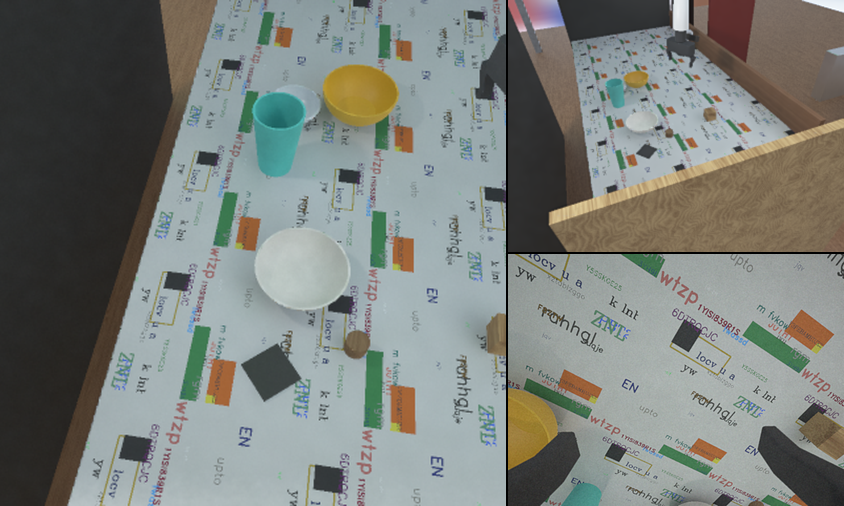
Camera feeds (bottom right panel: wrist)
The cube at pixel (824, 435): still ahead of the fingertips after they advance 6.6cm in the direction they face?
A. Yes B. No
A.
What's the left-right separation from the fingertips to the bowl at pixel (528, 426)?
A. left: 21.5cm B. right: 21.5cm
A.
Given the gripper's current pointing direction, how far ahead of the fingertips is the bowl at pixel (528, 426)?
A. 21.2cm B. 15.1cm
B.
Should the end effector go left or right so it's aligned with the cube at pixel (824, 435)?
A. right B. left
A.
